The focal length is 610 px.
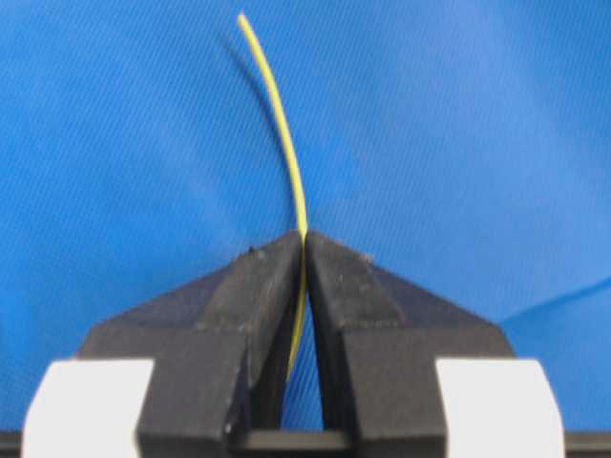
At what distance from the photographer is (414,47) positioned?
0.539 feet

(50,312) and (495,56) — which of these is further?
(495,56)

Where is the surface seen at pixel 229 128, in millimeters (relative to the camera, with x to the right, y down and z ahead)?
(-17, -25, 157)

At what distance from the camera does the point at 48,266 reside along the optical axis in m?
0.142

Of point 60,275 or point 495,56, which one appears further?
point 495,56

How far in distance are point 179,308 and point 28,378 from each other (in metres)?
0.068

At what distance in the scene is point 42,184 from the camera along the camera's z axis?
0.485 ft

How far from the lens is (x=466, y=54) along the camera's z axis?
166mm

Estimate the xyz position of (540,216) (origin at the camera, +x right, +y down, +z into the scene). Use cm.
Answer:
(6.3, -0.2, 15.6)

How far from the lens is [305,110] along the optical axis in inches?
6.34

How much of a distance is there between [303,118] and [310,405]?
0.076 meters

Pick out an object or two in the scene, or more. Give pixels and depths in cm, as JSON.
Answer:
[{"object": "solder", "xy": [289, 152], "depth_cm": 15.2}]

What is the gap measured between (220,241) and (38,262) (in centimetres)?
4.3

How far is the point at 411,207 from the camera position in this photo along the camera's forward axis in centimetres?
15.5

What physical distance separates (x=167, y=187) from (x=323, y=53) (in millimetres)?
55

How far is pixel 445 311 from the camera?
0.280 feet

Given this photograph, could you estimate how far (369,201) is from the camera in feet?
0.512
